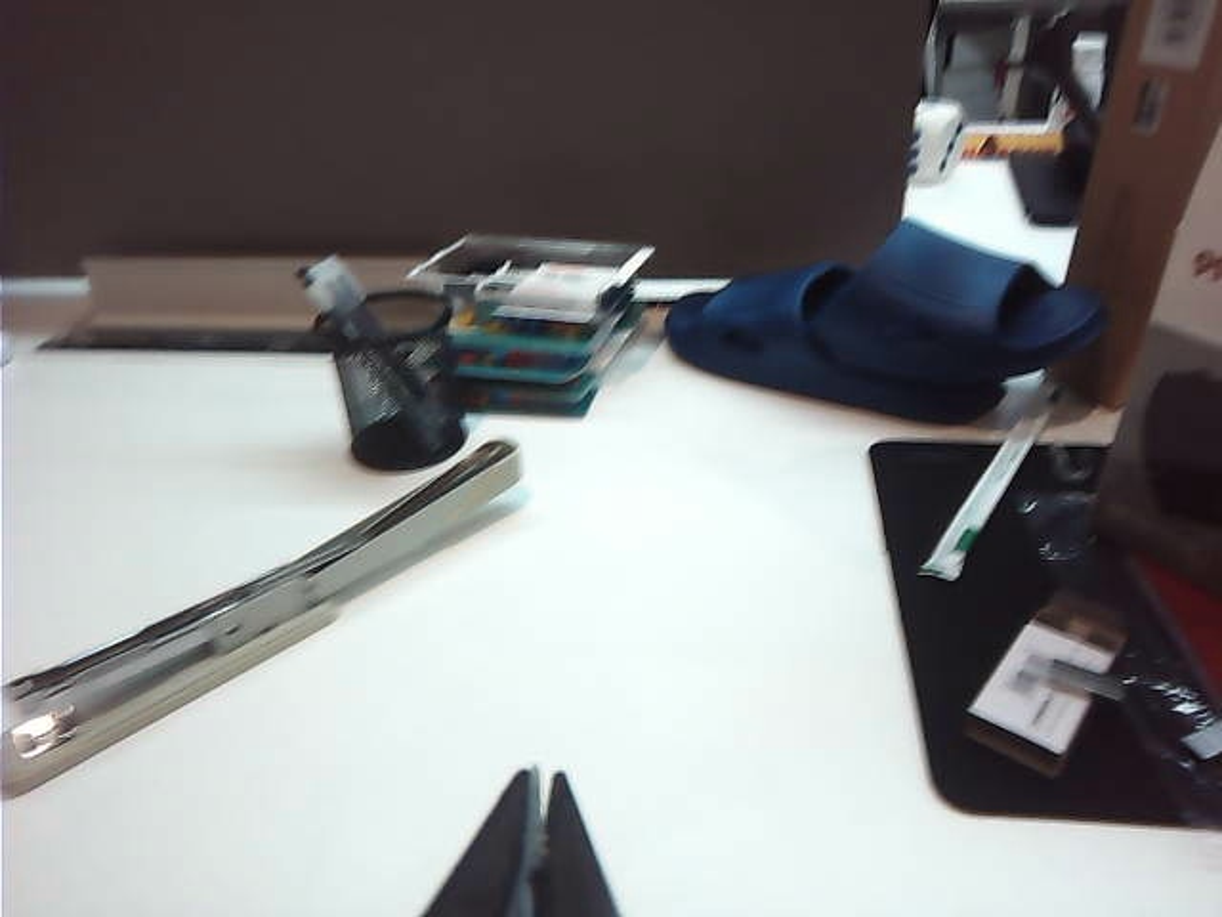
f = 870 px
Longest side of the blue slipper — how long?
approx. 14.2 cm

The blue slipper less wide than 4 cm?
no

